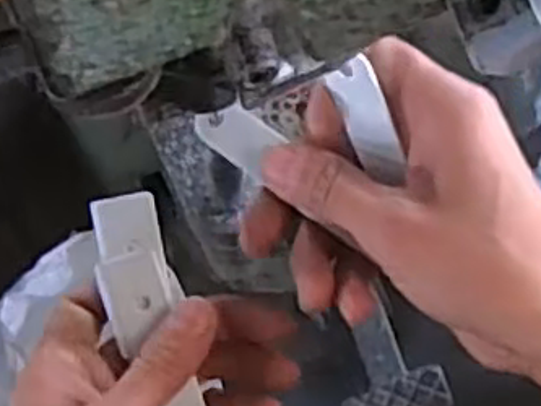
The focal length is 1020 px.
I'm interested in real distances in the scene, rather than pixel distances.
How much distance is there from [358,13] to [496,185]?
80 mm

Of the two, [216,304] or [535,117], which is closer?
[216,304]

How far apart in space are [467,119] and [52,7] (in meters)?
0.179

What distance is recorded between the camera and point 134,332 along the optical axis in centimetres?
36.2

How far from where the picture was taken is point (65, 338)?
364 millimetres

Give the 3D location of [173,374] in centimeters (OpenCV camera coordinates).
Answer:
(-3.3, 5.8, 34.2)

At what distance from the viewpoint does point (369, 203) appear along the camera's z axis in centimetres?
32.1

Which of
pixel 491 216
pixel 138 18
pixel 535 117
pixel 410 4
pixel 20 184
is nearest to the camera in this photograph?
pixel 138 18

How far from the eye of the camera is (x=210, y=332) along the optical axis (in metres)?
0.354

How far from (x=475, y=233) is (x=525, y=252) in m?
0.016

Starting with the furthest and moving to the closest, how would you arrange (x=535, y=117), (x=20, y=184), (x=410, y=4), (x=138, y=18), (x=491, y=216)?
(x=20, y=184) → (x=535, y=117) → (x=491, y=216) → (x=410, y=4) → (x=138, y=18)

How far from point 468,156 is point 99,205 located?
13.3cm

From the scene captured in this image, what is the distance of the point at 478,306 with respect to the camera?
308mm

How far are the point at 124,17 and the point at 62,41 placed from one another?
0.011m

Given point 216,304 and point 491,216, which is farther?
point 216,304

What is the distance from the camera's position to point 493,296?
30.5cm

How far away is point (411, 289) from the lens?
31.9 centimetres

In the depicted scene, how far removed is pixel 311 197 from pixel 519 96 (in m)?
1.097

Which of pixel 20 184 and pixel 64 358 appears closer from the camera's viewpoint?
pixel 64 358

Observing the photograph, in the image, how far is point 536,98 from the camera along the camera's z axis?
1.393m

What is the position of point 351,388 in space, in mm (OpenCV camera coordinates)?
(100, 230, 1256)

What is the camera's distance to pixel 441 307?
0.315m

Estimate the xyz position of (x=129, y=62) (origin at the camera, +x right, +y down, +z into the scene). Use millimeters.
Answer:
(-27, -26, 195)
